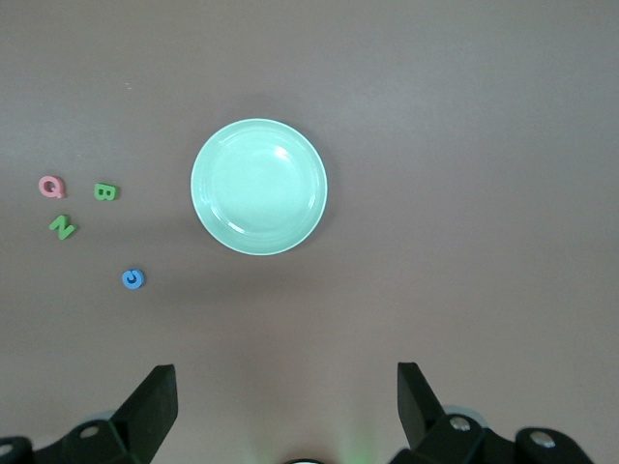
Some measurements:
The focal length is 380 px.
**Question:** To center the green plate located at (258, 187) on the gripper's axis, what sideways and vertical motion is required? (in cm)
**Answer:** You'd move 6 cm left and 8 cm up.

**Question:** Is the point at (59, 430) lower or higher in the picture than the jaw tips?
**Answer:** The point at (59, 430) is lower in the picture.

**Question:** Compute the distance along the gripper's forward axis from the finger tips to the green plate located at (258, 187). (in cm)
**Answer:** 41 cm ahead.

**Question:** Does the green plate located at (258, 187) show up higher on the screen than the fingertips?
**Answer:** Yes.

